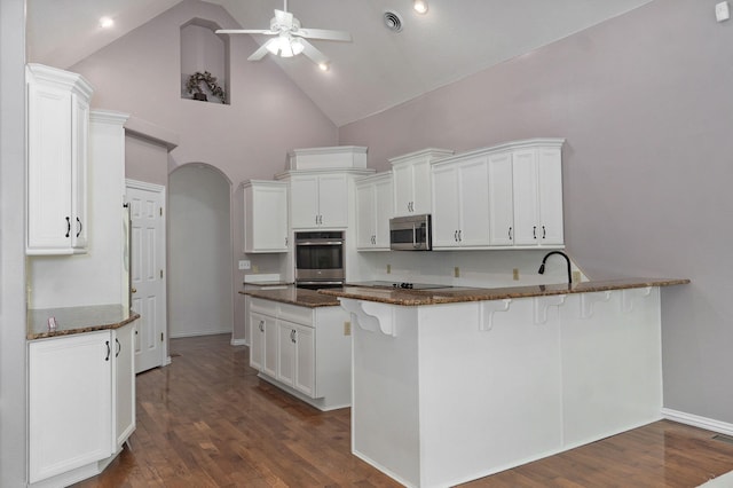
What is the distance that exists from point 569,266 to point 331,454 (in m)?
2.47

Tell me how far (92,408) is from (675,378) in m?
4.10

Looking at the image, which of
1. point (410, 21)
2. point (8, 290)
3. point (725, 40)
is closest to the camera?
point (8, 290)

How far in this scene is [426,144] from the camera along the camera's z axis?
6520mm

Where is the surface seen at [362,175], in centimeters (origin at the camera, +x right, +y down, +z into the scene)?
(-6, -96, 733)

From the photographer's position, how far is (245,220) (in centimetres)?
764

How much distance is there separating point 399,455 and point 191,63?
6739 millimetres

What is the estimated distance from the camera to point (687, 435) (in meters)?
3.68

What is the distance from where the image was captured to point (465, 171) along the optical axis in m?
5.29

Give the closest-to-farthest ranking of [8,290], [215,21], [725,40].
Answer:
1. [8,290]
2. [725,40]
3. [215,21]

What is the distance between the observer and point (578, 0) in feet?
14.5

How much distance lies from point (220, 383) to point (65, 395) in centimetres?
259

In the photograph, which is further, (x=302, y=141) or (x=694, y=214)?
(x=302, y=141)

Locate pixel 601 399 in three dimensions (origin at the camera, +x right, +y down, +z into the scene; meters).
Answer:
(1.64, 1.08, 3.63)

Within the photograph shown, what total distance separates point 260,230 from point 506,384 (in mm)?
5014

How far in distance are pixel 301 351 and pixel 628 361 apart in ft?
8.59

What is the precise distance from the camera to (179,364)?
639 cm

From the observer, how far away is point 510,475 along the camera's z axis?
3006mm

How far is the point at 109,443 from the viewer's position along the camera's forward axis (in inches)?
123

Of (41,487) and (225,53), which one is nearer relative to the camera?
(41,487)

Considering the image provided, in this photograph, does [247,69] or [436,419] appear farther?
[247,69]

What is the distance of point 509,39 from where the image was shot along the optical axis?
16.9 feet

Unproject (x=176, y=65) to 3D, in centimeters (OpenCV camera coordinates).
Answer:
(-264, -248, 727)
